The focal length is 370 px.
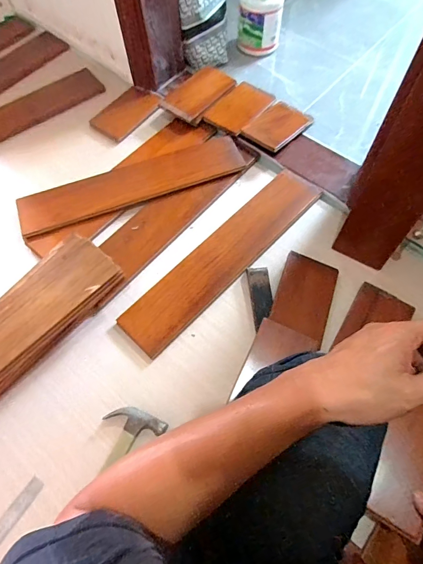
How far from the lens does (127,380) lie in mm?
809

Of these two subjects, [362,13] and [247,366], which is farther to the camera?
[362,13]

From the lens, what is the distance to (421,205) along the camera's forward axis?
72.4cm

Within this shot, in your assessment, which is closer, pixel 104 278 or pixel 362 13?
pixel 104 278

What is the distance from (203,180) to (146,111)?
0.337 meters

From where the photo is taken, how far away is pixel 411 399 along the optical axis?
11.18 inches

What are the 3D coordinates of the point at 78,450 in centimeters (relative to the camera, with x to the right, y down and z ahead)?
(-27.8, 35.1, 76.2)

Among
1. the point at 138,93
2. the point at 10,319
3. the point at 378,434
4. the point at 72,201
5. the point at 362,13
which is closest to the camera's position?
the point at 378,434

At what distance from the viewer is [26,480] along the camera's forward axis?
730 millimetres

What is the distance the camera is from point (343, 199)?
1023 millimetres

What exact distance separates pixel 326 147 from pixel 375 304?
521 mm

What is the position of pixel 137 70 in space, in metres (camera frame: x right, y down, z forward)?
(-0.238, -0.676, 1.170)

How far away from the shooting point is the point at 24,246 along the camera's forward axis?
0.966 meters

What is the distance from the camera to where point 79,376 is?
807 mm

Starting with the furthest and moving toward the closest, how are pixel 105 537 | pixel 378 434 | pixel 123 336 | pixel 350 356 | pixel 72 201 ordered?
pixel 72 201 → pixel 123 336 → pixel 378 434 → pixel 350 356 → pixel 105 537

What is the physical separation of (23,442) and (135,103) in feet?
3.363

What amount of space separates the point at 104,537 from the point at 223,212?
0.837 metres

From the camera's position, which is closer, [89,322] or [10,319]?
[10,319]

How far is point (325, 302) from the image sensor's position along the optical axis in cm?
87.7

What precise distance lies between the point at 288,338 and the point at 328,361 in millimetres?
486

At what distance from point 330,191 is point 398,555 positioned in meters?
0.831

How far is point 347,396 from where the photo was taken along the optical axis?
0.293m

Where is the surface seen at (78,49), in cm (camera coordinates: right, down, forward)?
(-47.9, -83.5, 131.5)
